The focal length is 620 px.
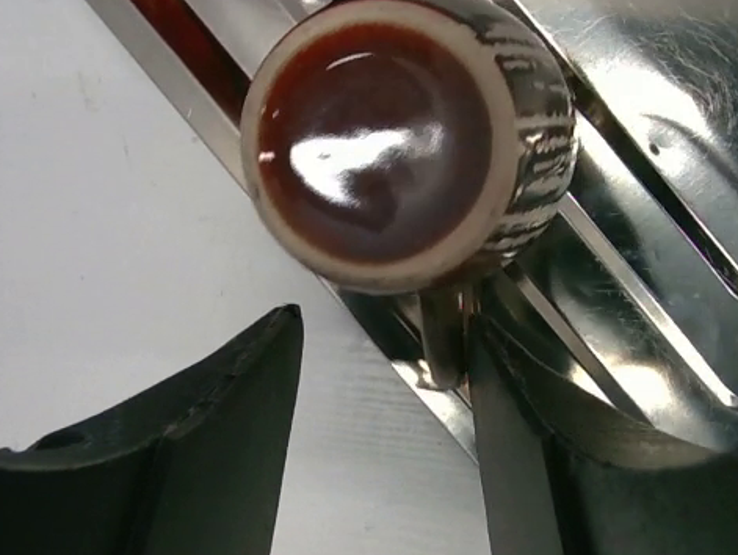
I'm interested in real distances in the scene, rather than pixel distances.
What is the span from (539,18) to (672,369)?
0.103m

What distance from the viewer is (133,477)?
63mm

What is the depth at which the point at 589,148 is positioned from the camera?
0.531 ft

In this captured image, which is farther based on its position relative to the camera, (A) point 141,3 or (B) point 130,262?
(B) point 130,262

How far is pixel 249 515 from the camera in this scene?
0.355ft

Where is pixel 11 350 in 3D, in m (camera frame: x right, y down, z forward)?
(-0.128, 0.026, 0.227)

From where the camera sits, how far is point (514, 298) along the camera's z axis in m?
0.176

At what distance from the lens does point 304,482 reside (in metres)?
0.207

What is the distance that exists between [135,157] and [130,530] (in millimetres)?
157

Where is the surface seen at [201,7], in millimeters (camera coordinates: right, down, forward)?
(-49, -80, 181)

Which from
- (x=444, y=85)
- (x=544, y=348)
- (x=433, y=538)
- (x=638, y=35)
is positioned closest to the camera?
(x=444, y=85)

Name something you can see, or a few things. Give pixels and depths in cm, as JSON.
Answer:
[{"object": "ribbed metal tray", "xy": [718, 107], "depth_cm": 15.1}]

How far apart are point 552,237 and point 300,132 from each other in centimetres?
10.0

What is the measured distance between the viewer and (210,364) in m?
0.108

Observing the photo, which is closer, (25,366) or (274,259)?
(274,259)

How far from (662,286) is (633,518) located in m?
0.131

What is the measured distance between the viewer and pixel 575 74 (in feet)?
0.522

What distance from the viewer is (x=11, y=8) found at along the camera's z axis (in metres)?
0.197
